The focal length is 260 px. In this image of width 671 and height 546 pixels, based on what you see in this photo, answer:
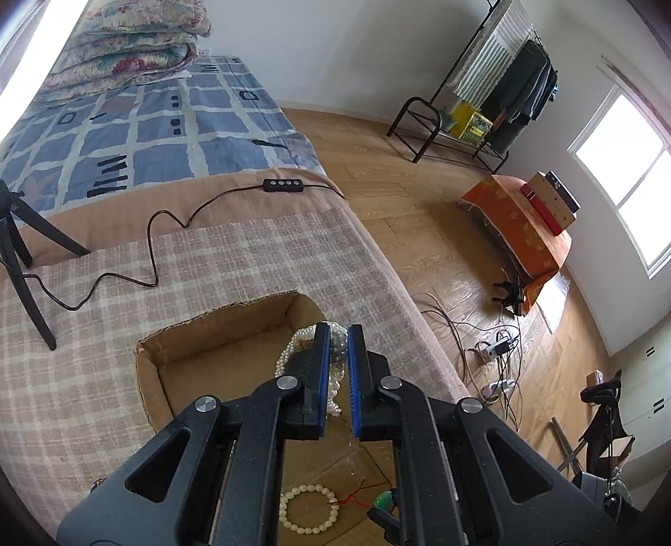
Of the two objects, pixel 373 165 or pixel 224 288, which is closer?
pixel 224 288

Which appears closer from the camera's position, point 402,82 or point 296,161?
point 296,161

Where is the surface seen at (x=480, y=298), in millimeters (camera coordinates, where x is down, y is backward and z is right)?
(117, -1025, 634)

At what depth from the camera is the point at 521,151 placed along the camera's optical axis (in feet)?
6.773

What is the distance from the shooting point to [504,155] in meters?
2.204

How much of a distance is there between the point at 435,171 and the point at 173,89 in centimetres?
163.3

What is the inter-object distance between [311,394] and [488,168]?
10.528 ft

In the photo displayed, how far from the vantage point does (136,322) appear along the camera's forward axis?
217 mm

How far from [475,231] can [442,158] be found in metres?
0.826

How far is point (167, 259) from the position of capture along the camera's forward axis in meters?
0.270

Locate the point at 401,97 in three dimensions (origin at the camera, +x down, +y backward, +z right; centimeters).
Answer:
(-133.5, -163.4, 50.2)

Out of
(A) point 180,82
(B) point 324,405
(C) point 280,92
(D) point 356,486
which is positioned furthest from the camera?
(C) point 280,92

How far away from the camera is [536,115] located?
4.462 ft

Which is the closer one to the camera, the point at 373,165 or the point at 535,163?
the point at 373,165

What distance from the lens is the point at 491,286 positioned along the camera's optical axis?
3.656 ft

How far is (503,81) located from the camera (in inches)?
49.29

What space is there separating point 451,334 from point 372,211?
22.77 inches

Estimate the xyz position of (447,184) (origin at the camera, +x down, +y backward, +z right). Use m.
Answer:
(-0.591, -1.586, 0.756)

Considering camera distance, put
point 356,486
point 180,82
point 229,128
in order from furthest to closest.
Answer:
point 180,82 > point 229,128 > point 356,486

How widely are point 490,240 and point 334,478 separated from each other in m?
1.557

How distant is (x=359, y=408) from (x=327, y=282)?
27.2 centimetres

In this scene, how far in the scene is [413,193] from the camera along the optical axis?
1.303m

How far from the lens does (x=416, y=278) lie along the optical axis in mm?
928
